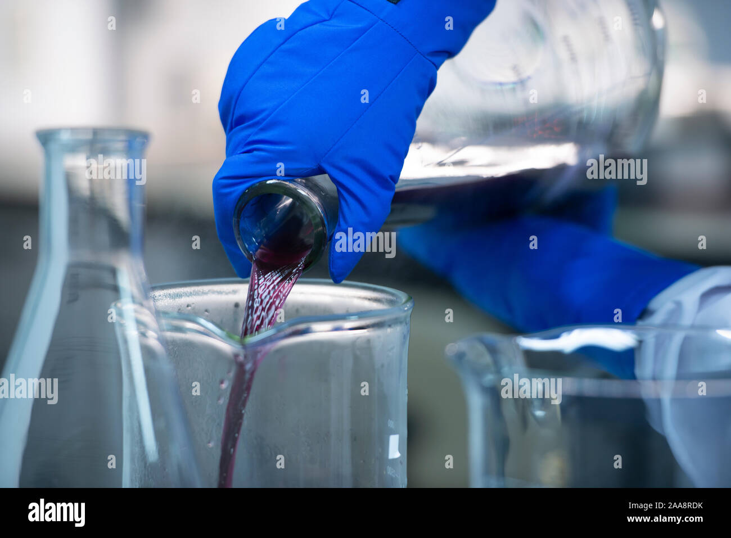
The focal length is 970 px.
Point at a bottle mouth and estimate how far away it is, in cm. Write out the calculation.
Position in the image: (93, 134)
Endpoints: (36, 134), (148, 134)
Size in the image = 148 - 36 = 112 px
True size: about 4.1 cm
Distance from the camera = focal length * true size / size in the image = 970 * 4.1 / 112 = 35.5 cm
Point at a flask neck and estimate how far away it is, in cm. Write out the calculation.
Position in the image: (94, 195)
Endpoints: (92, 261), (94, 129)
Size in the image = sqrt((94 - 92)^2 + (261 - 129)^2) = 132 px
True size: about 5.0 cm
Distance from the camera = focal length * true size / size in the image = 970 * 5.0 / 132 = 36.7 cm
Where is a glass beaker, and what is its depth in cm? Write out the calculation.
Position in the image: (294, 381)
Endpoints: (163, 326), (404, 423)
Size in the image = sqrt((404 - 163)^2 + (423 - 326)^2) = 260 px
True size: about 10.5 cm
Distance from the camera = focal length * true size / size in the image = 970 * 10.5 / 260 = 39.2 cm
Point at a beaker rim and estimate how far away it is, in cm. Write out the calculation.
Position in the image: (291, 324)
Endpoints: (159, 313), (411, 307)
Size in the image = sqrt((411 - 159)^2 + (313 - 307)^2) = 252 px
True size: about 9.6 cm
Distance from the camera = focal length * true size / size in the image = 970 * 9.6 / 252 = 37.0 cm
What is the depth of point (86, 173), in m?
0.36
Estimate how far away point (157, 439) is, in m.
0.37
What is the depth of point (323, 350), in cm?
38.0
